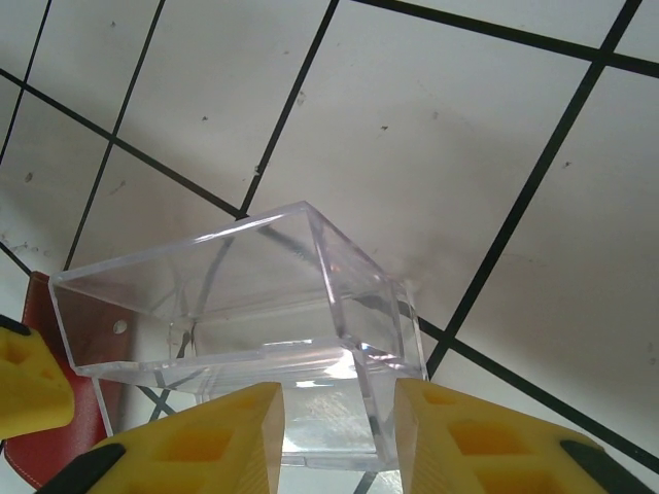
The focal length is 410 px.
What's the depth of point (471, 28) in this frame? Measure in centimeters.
13.9

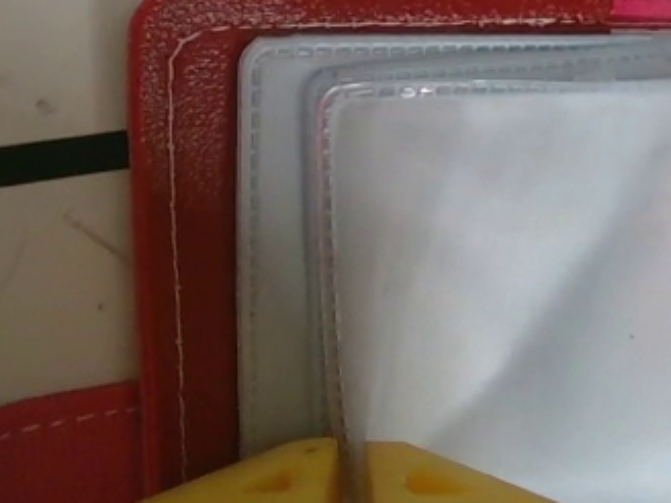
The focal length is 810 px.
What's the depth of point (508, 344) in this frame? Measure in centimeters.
9.8

